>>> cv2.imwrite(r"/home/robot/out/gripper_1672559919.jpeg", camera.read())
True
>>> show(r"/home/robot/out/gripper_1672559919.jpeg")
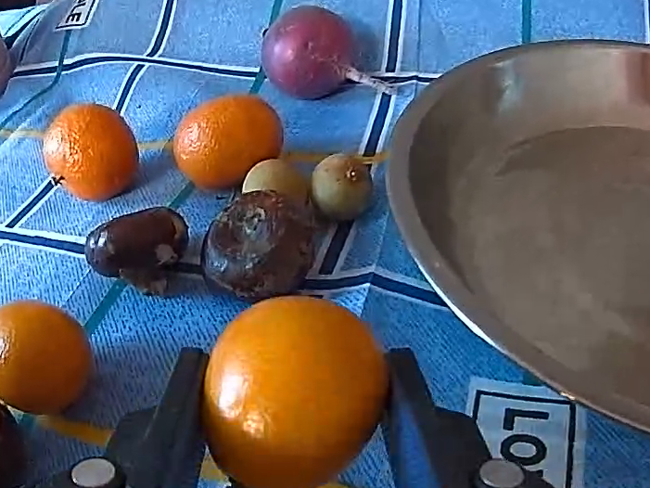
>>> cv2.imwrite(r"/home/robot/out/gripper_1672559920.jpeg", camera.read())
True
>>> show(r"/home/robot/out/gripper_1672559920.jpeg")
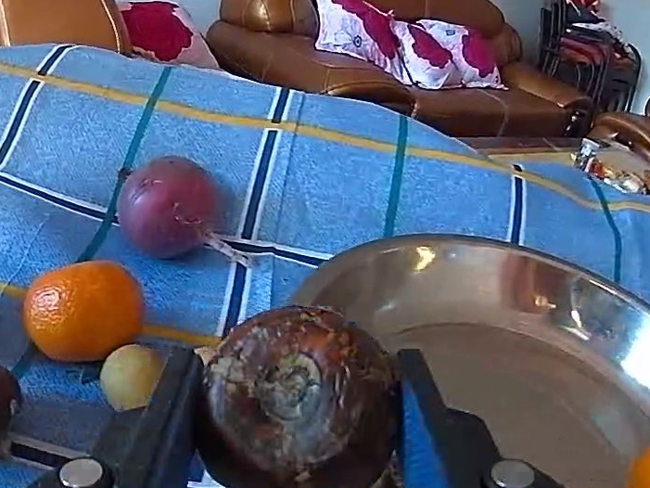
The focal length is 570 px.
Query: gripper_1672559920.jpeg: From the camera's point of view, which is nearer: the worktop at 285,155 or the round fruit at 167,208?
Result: the round fruit
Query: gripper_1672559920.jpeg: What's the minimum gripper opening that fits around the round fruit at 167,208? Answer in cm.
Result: around 5.4 cm
